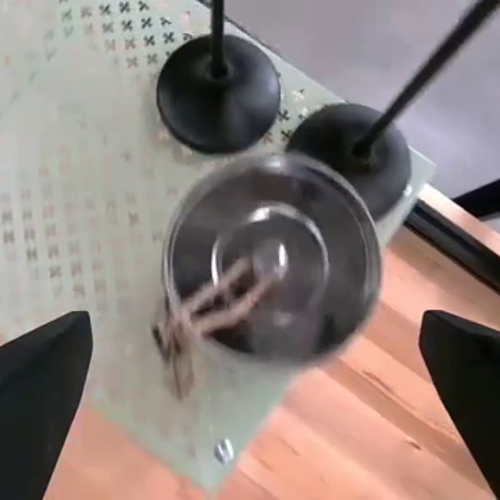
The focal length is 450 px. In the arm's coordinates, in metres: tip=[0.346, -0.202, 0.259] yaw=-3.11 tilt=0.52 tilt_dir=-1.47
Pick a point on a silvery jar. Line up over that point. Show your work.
Silvery jar: pixel (272, 271)
Spot straight below the gripper: (258, 326)
Offset right in the picture: about 0.006 m
Offset up in the picture: about 0.019 m
Picture right, in the arm's axes = (cos(yaw), sin(yaw)) = (cos(-3.11), sin(-3.11)) = (-1.000, -0.032)
Picture up, in the arm's axes = (-sin(yaw), cos(yaw)) = (0.032, -1.000)
Move = offset right * picture right + offset up * picture up = 0.006 * (-1.000, -0.032) + 0.019 * (0.032, -1.000) = (-0.005, -0.019) m
Target = tip + move = (0.346, -0.202) + (-0.005, -0.019) = (0.341, -0.221) m
Distance to move = sqrt((-0.005)^2 + (-0.019)^2) = 0.01965 m
Already lined up (within 0.02 m)? 0.01965 < 0.02, so yes
